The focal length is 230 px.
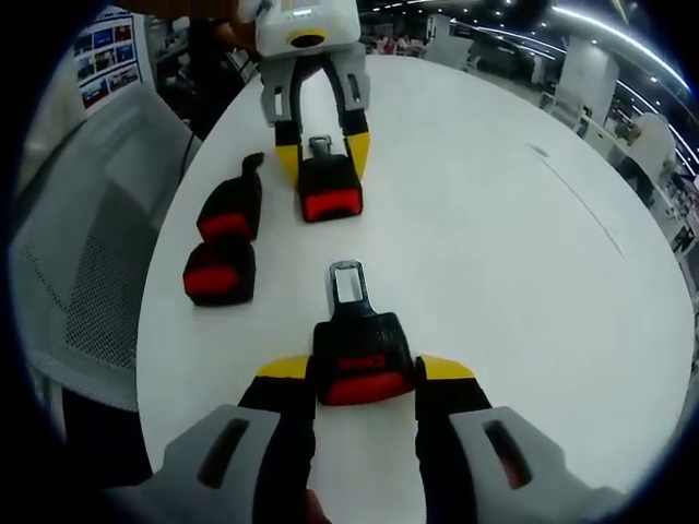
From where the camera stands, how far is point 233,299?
0.470ft

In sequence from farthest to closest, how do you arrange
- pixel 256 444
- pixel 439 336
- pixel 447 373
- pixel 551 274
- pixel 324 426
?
pixel 551 274 → pixel 439 336 → pixel 324 426 → pixel 447 373 → pixel 256 444

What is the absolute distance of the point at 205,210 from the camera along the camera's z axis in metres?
0.159

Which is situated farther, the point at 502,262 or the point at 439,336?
the point at 502,262

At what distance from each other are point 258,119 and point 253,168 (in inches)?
8.56

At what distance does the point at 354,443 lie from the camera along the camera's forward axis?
103 millimetres

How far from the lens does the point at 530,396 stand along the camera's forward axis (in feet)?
0.360

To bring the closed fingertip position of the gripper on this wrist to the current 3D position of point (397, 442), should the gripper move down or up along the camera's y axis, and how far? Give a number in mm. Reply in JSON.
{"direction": "down", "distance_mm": 43}

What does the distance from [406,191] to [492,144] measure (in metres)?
0.227

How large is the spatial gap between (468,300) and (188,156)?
46.5cm

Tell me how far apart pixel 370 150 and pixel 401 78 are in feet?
1.557

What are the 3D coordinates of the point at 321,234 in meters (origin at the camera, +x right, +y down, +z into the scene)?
(-0.029, -0.024, 0.194)

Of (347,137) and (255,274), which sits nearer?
(255,274)

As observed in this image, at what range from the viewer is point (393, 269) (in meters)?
0.174

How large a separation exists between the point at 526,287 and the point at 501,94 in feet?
2.662

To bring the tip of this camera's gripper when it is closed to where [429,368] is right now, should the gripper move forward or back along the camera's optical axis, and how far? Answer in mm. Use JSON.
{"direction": "back", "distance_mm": 32}

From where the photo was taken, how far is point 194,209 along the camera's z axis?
0.715 ft

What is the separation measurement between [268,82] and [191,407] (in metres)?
0.257

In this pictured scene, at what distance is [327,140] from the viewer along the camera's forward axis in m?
0.258

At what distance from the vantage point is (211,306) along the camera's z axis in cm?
15.2

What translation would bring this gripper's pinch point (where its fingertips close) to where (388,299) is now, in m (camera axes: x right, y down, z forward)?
(0.018, -0.036, 0.034)

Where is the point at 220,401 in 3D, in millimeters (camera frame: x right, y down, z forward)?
(-89, 91, 111)

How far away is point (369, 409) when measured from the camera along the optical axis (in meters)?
0.116

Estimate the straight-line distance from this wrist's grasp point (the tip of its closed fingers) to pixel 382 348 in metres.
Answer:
0.021

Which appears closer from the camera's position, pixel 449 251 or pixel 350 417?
pixel 350 417

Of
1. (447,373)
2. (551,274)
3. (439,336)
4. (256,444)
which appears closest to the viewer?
(256,444)

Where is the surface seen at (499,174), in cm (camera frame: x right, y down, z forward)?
(20.0, -12.3, 26.2)
